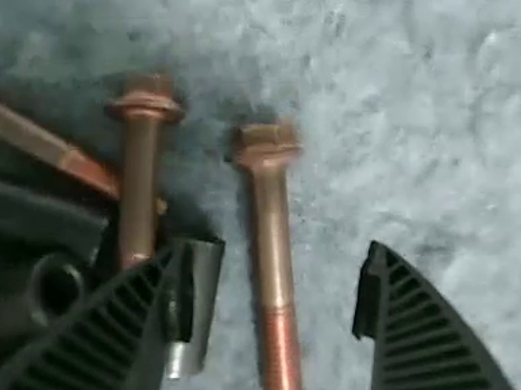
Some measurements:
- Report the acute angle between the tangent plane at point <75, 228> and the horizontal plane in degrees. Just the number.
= 2
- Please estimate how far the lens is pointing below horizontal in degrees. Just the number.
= 89
